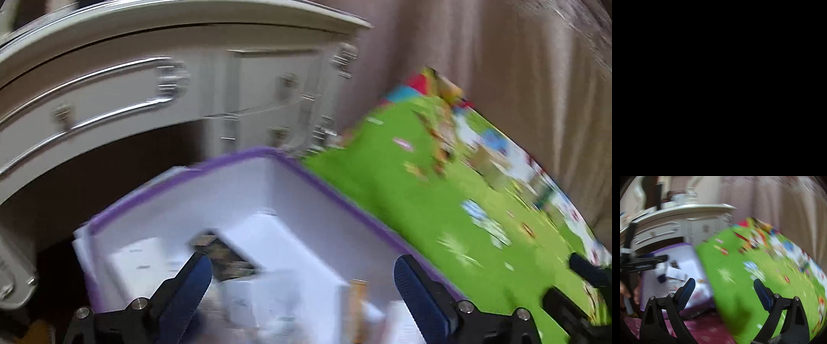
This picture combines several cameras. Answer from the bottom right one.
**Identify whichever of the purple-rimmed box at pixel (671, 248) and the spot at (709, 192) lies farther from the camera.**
spot at (709, 192)

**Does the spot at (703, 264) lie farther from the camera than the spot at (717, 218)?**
No.

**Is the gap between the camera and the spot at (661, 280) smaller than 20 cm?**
No.

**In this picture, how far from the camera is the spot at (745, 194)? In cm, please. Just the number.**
54.1

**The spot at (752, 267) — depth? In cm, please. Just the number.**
28.4

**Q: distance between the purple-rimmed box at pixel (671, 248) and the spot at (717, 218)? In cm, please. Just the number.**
35.9

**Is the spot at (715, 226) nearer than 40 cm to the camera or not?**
No.

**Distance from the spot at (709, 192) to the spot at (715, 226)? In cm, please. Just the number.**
57.5

